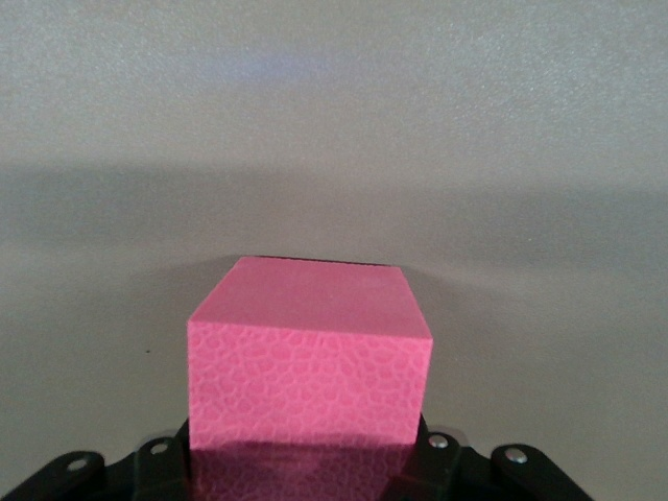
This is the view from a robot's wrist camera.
[INFO] relative depth pixel <20, 370> wrt pixel <509, 144> (metres): 0.03
[INFO] nearest pick (pixel <46, 201>, pixel <258, 409>): pixel <258, 409>
[INFO] pixel <457, 368> range from camera (metres): 0.17
[INFO] depth reading for pixel <506, 168> (metres): 0.15
[INFO] distance from camera to pixel <622, 234> (metres): 0.16
[INFO] measured distance pixel <506, 168> to pixel <457, 368> (metres): 0.09
[INFO] line length pixel <20, 370> to pixel <46, 201> (metres): 0.08
